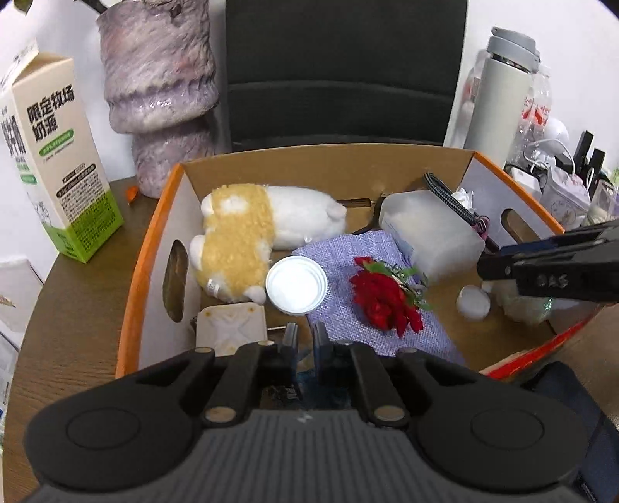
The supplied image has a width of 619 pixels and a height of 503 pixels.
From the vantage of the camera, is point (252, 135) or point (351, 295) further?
point (252, 135)

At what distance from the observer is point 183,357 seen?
0.084m

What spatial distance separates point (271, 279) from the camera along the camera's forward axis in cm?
18.8

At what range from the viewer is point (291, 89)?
253 millimetres

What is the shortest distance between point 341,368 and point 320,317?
0.291ft

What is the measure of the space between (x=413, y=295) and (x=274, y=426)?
131 millimetres

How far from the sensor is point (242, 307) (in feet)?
0.557

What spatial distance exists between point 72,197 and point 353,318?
0.267 meters

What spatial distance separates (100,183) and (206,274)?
179 mm

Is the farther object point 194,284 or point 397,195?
point 397,195

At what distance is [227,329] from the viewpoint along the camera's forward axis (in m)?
0.157

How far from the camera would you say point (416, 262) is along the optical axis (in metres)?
0.217

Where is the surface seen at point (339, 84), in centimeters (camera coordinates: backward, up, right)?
(-25.5, 17.8, 3.4)

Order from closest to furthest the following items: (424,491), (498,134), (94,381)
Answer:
(424,491)
(94,381)
(498,134)

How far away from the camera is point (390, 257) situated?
21.7cm

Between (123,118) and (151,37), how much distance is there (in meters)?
0.089

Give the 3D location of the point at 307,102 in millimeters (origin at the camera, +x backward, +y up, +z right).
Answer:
(-265, 160, 1)

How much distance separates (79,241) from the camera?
8.68 inches

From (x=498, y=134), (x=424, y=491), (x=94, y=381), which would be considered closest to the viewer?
(x=424, y=491)

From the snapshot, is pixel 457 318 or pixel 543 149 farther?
pixel 543 149

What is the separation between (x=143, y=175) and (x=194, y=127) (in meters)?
0.086

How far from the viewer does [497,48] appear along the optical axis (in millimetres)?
206

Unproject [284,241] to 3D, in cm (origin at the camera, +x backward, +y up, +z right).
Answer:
(-22.0, 1.3, -1.6)
